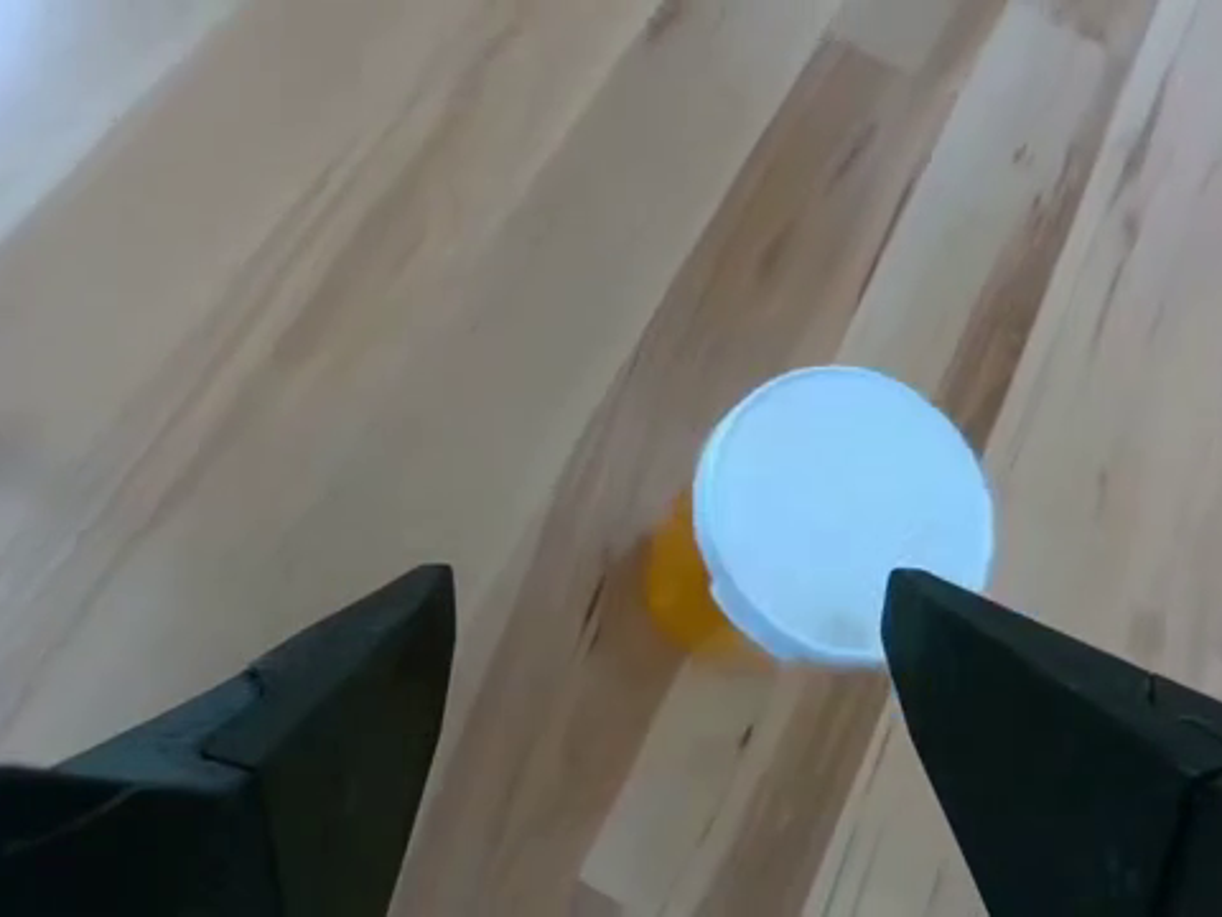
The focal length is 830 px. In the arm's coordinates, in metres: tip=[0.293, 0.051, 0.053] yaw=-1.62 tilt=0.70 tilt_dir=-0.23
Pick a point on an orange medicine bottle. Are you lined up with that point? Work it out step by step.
Orange medicine bottle: pixel (841, 518)
Going straight down, the gripper lands at: (612, 665)
Gap right in the picture ≈ 0.021 m
Gap up in the picture ≈ 0.012 m
Picture right, in the arm's axes = (cos(yaw), sin(yaw)) = (cos(-1.62), sin(-1.62)) = (-0.049, -0.999)
Picture up, in the arm's axes = (-sin(yaw), cos(yaw)) = (0.999, -0.049)
Move = gap right * picture right + gap up * picture up = 0.021 * (-0.049, -0.999) + 0.012 * (0.999, -0.049) = (0.011, -0.022) m
New position = tip + move = (0.293, 0.051) + (0.011, -0.022) = (0.304, 0.029) m
Length of the move = sqrt(0.011^2 + (-0.022)^2) = 0.025 m
Lined up (within 0.02 m)? 0.025 >= 0.02, so no
